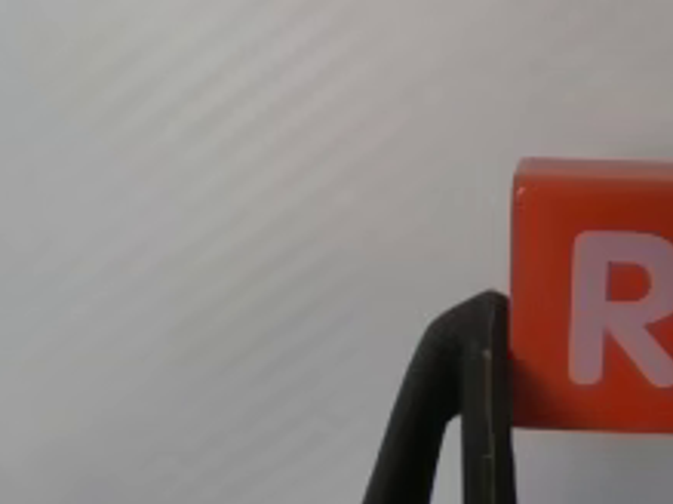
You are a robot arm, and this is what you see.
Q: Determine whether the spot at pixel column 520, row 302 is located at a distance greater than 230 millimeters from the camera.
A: Nope
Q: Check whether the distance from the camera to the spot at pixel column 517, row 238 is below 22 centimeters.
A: Yep
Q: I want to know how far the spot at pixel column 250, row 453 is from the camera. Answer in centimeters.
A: Looks like 18.3 centimeters.
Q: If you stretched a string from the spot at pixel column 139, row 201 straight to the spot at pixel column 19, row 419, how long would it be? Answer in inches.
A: About 1.9 inches, straight-line.
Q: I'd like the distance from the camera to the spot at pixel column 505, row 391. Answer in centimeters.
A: Its depth is about 10.5 centimeters.
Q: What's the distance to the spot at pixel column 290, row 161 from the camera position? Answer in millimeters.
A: I'd say 168 millimeters.
